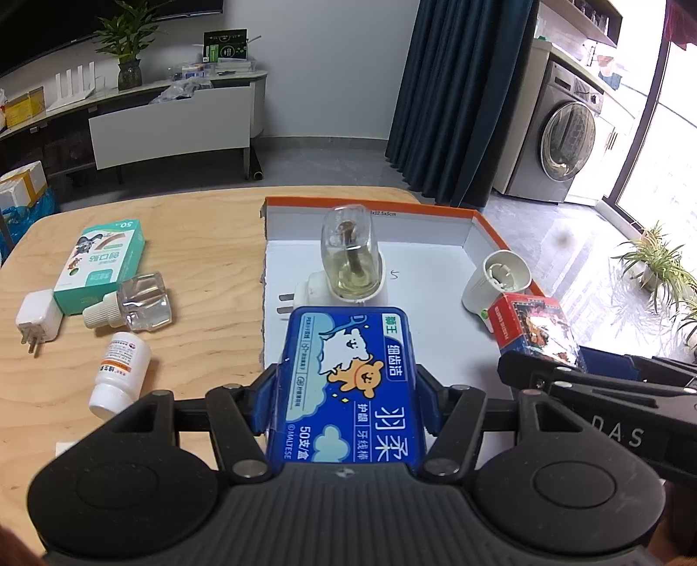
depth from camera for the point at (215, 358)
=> 215 millimeters
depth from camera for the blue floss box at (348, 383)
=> 123 millimeters
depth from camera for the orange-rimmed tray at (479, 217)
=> 329 millimeters
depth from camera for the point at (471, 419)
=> 79 millimeters
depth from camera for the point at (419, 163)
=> 1282 millimeters
